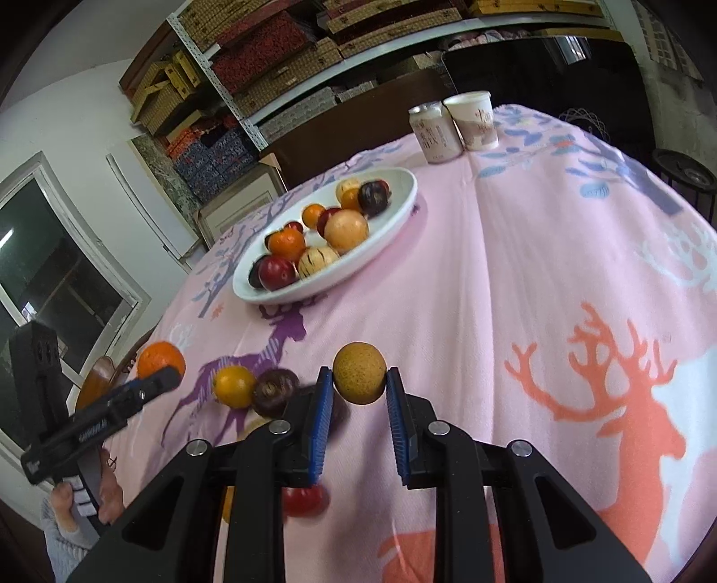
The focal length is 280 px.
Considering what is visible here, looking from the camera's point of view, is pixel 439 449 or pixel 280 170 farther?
pixel 280 170

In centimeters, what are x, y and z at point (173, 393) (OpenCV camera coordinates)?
(-24.6, 11.5, 29.0)

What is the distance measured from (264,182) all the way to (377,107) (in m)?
0.628

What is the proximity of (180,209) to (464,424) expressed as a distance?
177.8cm

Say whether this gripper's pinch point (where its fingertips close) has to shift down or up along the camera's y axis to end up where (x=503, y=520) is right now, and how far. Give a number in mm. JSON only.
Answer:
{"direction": "down", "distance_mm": 18}

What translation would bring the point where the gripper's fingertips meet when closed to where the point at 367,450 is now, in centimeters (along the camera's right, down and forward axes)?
(0.3, 4.5, 1.3)

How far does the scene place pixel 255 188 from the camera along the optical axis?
1.202 meters

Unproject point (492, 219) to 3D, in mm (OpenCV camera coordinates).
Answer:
(118, -77, 217)

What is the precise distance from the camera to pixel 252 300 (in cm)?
25.7

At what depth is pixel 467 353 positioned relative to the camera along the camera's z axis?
152 mm

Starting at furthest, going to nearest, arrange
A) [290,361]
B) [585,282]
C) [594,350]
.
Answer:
[290,361], [585,282], [594,350]

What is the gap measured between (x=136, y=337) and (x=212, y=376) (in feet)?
3.983

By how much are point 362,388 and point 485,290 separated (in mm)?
115

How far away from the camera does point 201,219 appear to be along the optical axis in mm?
1364

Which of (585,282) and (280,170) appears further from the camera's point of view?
(280,170)

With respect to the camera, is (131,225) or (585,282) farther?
(131,225)

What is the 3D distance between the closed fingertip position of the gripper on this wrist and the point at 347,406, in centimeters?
5.1

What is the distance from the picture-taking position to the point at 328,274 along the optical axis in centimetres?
22.7

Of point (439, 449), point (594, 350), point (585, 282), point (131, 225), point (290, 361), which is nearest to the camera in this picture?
point (439, 449)

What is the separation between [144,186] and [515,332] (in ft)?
5.769

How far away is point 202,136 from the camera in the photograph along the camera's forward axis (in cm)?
118.6

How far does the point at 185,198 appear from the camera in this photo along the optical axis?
1361 millimetres

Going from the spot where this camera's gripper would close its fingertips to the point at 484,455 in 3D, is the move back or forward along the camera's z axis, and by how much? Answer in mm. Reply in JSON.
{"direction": "back", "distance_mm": 65}

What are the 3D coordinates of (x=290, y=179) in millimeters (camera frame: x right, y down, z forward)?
(-336, -604, 1193)

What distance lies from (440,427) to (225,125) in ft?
5.701

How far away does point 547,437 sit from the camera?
9.7 cm

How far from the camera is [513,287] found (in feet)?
0.535
